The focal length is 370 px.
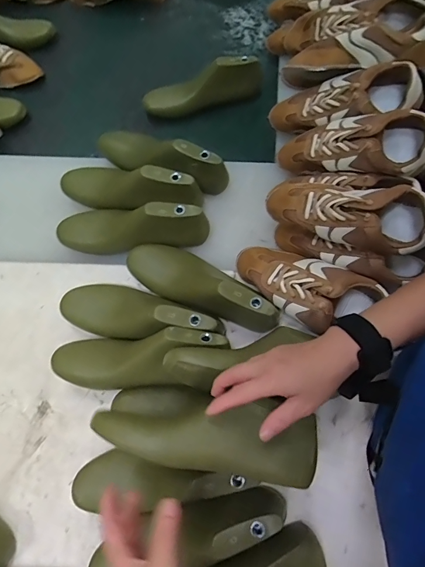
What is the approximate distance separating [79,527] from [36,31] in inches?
41.32

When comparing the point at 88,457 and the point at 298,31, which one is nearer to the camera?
the point at 88,457

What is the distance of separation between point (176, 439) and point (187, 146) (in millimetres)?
439

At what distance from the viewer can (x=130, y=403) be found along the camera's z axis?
0.523 meters

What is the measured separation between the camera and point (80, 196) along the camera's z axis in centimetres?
63.6

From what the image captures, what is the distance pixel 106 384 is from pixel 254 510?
0.249 metres

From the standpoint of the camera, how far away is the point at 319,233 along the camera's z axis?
54.6cm

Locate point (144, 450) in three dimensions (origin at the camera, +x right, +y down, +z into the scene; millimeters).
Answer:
(-72, 176, 395)

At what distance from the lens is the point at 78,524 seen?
20.02 inches

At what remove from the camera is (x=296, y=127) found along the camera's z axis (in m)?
0.656

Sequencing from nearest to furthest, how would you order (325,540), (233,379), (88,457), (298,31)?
(233,379) → (325,540) → (88,457) → (298,31)

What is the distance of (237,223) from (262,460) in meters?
0.382

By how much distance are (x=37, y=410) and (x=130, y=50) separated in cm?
94.0

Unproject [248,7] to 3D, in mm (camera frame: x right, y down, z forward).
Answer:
(93, -715, 942)

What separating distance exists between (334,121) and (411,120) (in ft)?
0.382

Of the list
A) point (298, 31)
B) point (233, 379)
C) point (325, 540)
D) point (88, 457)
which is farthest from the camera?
point (298, 31)

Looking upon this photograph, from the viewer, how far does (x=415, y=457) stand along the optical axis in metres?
0.274

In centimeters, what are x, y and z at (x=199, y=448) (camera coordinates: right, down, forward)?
(-1.4, 17.6, 39.9)

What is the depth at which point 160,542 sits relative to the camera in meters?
0.310

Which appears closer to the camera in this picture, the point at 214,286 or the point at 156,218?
the point at 214,286

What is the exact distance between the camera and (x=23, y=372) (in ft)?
1.905

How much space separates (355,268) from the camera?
0.545 meters

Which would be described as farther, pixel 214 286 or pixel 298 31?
pixel 298 31
